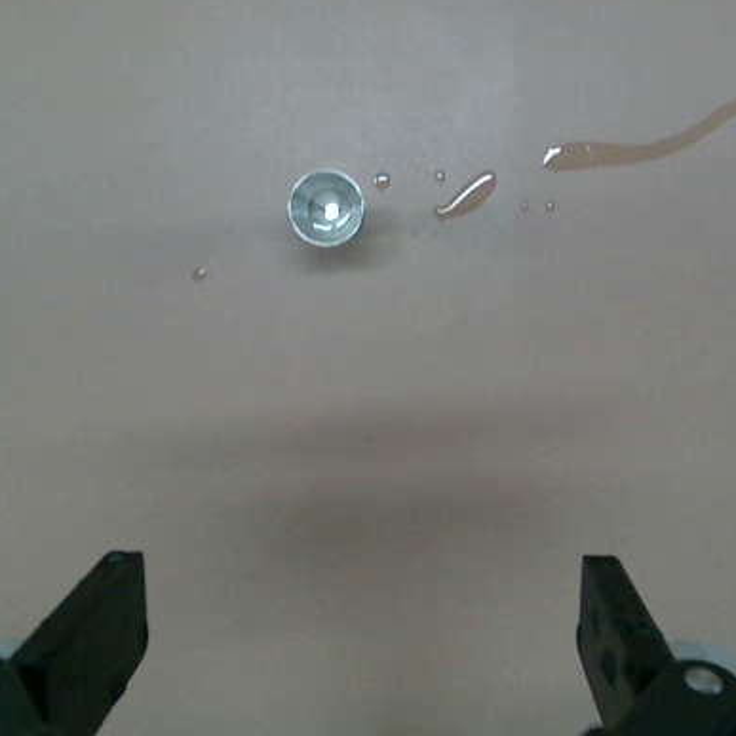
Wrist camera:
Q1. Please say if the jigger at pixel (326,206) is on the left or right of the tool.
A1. left

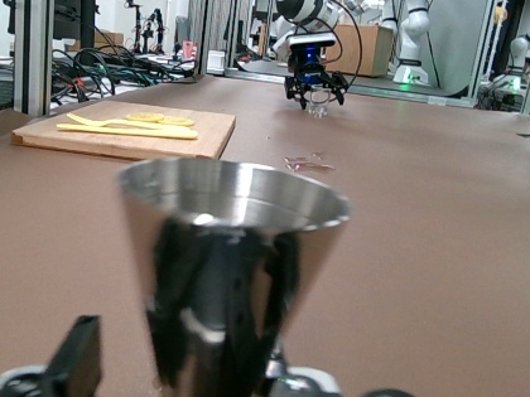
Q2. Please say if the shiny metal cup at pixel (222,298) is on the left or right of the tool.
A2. right

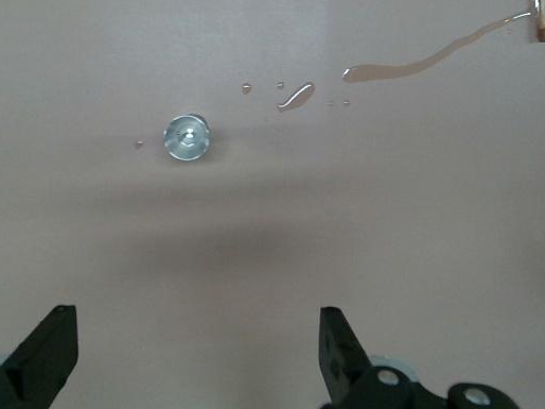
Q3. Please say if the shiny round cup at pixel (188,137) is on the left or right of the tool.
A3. left

